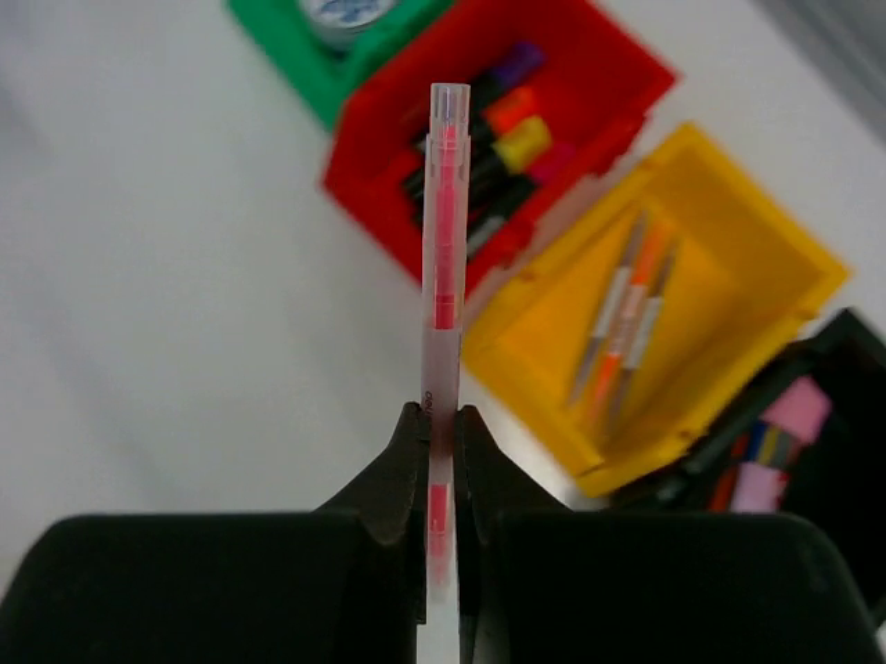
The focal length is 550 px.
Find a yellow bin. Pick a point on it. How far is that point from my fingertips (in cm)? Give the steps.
Where the fingertips would meet: pixel (442, 417), depth ≈ 14.9 cm
Yellow bin: pixel (752, 277), depth ≈ 33.5 cm
Ahead = object depth − fingertip depth = 33.5 − 14.9 = 18.6 cm
Right of the fingertips ≈ 18.8 cm
Down from the fingertips ≈ -6.0 cm
Total distance = √(ahead² + right² + down²) = √(18.6² + 18.8² + (-6.0)²) = 27.1 cm
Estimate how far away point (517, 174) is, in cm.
35.5
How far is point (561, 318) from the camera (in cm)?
35.5
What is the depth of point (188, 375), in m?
0.36
